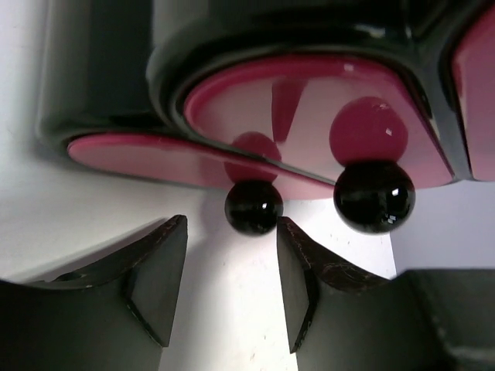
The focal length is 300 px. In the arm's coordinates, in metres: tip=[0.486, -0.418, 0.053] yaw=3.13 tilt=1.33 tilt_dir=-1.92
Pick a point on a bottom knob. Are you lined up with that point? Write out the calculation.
Bottom knob: at (254, 207)
Where the gripper would land, going straight down: (230, 222)
Error right in the picture ≈ 0.002 m
Error up in the picture ≈ 0.006 m
Picture right, in the arm's axes = (cos(yaw), sin(yaw)) = (cos(3.13), sin(3.13)) = (-1.000, 0.012)
Picture up, in the arm's axes = (-sin(yaw), cos(yaw)) = (-0.012, -1.000)
Move = error right × picture right + error up × picture up = 0.002 × (-1.000, 0.012) + 0.006 × (-0.012, -1.000) = (-0.002, -0.006) m
Goal = tip + move = (0.486, -0.418) + (-0.002, -0.006) = (0.484, -0.424) m
Distance to move = √((-0.002)² + (-0.006)²) = 0.006 m
Lined up (within 0.02 m)? 0.006 < 0.02, so yes
